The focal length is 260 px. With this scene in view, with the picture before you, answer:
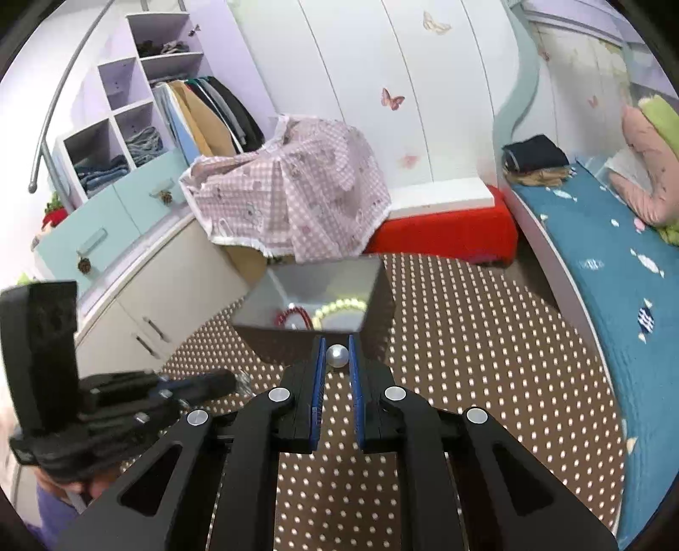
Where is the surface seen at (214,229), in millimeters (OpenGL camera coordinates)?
(-448, 195, -907)

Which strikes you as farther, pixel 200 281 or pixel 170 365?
pixel 200 281

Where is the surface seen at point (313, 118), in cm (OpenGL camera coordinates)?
(-10.2, 82.4, -113.9)

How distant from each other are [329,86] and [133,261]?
4.040 feet

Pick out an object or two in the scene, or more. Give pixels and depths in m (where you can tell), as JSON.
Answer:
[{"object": "wardrobe", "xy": [382, 85], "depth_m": 1.038}, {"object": "pearl", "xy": [338, 355], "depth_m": 0.130}, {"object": "grey box", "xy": [374, 280]}]

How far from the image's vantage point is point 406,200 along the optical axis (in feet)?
4.02

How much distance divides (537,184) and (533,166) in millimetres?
84

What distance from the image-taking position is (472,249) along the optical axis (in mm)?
1135

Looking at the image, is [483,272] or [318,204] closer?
[483,272]

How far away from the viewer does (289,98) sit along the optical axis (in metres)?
1.17

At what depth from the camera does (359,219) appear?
3.615ft

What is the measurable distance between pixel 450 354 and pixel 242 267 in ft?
3.29

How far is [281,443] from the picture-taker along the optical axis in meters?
0.06

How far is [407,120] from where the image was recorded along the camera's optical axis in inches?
44.80

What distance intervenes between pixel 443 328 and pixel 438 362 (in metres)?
0.04

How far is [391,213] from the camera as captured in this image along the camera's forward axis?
119.9 cm

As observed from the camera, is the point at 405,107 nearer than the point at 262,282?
No

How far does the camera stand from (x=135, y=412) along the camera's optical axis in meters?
0.10
